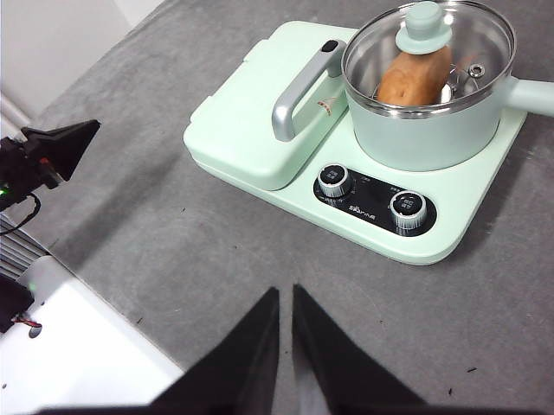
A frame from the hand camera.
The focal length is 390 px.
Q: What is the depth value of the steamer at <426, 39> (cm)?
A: 34.9
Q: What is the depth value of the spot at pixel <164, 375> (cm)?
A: 42.7
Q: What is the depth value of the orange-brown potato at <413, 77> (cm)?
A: 37.1
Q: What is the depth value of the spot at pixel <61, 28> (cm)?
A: 132.5
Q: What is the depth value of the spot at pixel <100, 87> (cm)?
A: 79.5
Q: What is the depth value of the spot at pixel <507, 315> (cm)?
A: 36.3
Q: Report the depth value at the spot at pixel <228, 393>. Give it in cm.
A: 6.9
